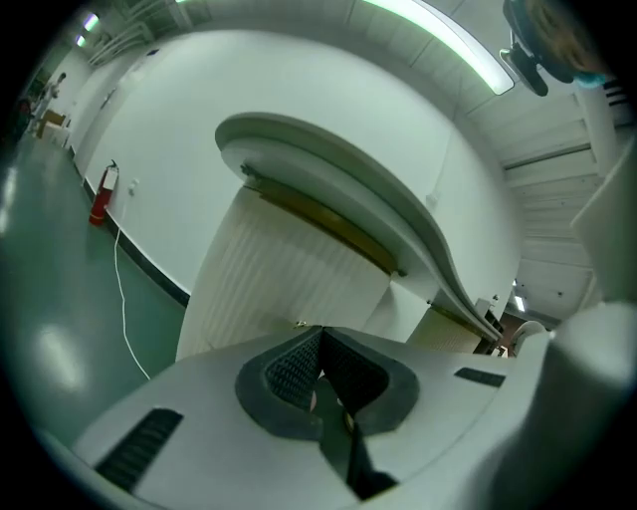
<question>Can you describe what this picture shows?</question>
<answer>It's a tilted fisheye view past a pale gripper with dark textured jaws, looking toward a white curved-top piece of furniture against a white wall, with a red fire extinguisher off to the left.</answer>
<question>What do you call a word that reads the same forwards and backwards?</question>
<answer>It's called a palindrome, and "level" is an example.</answer>
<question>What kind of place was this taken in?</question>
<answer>It looks like a large indoor space with white walls, a shiny green floor and bright ceiling lights.</answer>
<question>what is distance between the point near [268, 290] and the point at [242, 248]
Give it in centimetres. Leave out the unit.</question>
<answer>6.1</answer>
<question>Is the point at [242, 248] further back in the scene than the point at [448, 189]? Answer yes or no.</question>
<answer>No.</answer>
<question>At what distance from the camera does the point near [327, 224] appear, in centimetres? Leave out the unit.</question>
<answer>17.5</answer>
